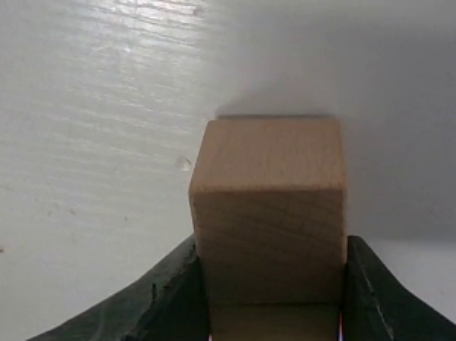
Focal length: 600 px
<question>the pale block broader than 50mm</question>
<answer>Nope</answer>
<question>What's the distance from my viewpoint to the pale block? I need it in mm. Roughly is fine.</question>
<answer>117</answer>
